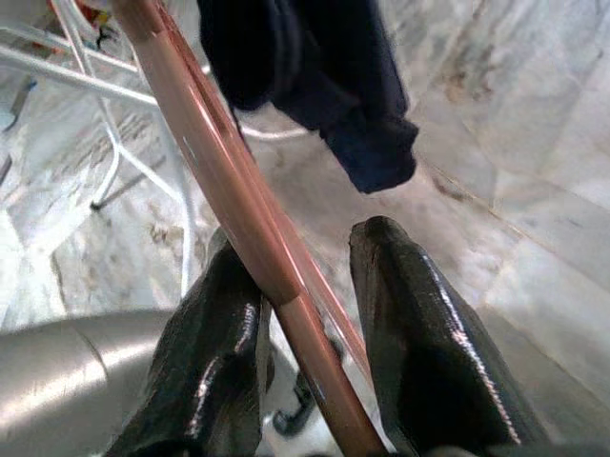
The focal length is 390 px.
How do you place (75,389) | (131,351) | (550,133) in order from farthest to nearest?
1. (550,133)
2. (131,351)
3. (75,389)

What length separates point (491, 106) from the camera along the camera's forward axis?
890 millimetres

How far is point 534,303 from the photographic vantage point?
2.337ft

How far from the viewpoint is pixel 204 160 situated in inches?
2.61

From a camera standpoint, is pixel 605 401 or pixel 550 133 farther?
pixel 550 133

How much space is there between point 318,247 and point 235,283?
840 mm

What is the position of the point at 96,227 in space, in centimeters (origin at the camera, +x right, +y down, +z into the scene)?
(-65.7, 0.7, 120.3)

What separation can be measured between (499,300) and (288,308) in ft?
2.532

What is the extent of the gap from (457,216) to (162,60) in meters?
0.832

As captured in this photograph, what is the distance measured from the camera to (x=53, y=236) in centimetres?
126.0

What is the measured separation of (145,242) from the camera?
1103mm

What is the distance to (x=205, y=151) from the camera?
0.066 meters

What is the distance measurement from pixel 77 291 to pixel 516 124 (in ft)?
4.093

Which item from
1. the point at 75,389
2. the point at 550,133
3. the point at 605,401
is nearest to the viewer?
the point at 75,389

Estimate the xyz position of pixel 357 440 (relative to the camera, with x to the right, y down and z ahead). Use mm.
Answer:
(10, 40, 70)

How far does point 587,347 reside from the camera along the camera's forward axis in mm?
662

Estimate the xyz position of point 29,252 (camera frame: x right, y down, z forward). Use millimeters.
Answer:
(-922, 93, 1274)

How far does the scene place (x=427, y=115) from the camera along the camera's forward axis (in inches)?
36.90

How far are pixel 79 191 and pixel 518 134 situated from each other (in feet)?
4.349

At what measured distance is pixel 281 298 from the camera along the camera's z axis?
7.2 cm

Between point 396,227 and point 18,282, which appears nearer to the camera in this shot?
point 396,227

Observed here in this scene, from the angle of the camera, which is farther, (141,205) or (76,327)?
(141,205)

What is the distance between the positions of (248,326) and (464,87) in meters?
1.018
